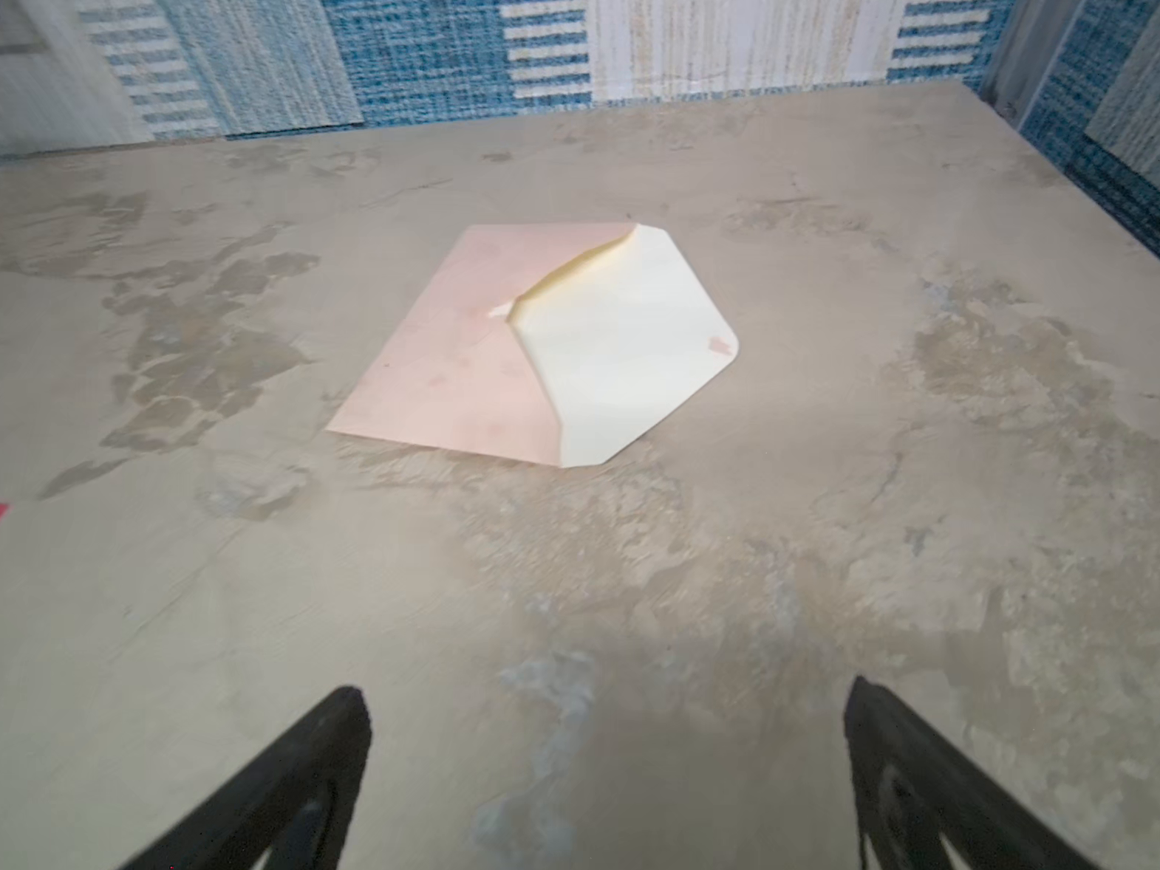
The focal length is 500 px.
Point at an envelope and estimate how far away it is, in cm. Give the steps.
Location: (561, 334)
Edge pixels: (406, 316), (726, 365)
Span in the image = √((726 - 406)² + (365 - 316)²) = 324 px
Real span ≈ 17.0 cm
Distance from the camera = focal length · real span / span in the image = 500 · 17.0 / 324 = 26.2 cm
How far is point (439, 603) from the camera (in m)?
0.177
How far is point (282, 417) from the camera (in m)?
0.234
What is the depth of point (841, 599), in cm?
16.9
